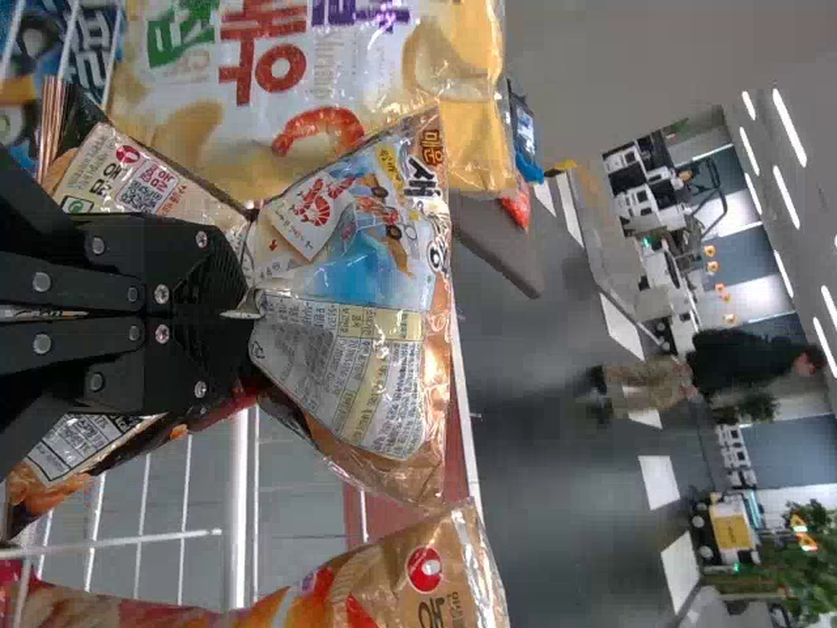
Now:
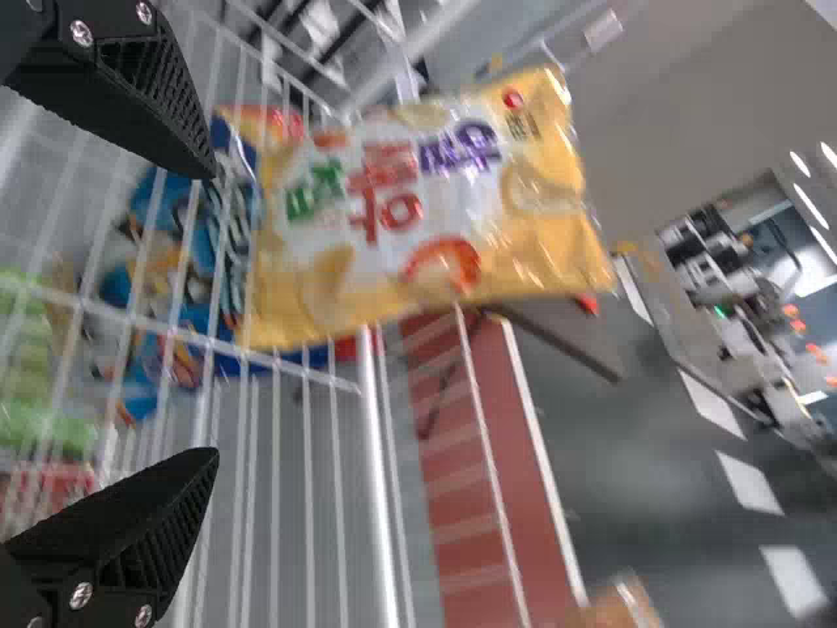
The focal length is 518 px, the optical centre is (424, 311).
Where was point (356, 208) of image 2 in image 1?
[230, 57]
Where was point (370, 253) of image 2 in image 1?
[240, 114]
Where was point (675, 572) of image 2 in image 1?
[561, 471]
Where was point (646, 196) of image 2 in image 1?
[597, 115]
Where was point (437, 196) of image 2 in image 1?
[327, 56]
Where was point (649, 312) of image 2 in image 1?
[582, 235]
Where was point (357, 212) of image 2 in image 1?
[231, 62]
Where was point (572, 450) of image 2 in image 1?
[486, 357]
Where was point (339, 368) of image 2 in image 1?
hidden
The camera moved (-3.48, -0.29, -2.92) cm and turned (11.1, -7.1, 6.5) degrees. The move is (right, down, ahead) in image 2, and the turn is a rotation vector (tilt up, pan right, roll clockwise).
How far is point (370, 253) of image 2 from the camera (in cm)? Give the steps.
Match in image 1: (240, 114)
Lens distortion: small
Corrected for the turn = (240, 114) rotated by (-11.1, 7.1, -6.5) degrees = (303, 243)
Disparity in x = 303 - 370 = -67 px
Pixels from centre = 303 - 424 = -121 px
Depth = (focal length · move right - pixels from centre · move ahead) / disparity = (518 · (-3.48) - (-121) · (-2.92)) / (-67) = (-1802.64 - 353.32) / (-67) = -2155.96 / (-67) = 32.2 cm
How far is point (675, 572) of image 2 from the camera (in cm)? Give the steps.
Match in image 1: (561, 471)
Lens distortion: small
Corrected for the turn = (561, 471) rotated by (-11.1, 7.1, -6.5) degrees = (674, 577)
Disparity in y = 577 - 572 = 5 px, too small to triangulate
Depth by eye ≈ 291.8 cm
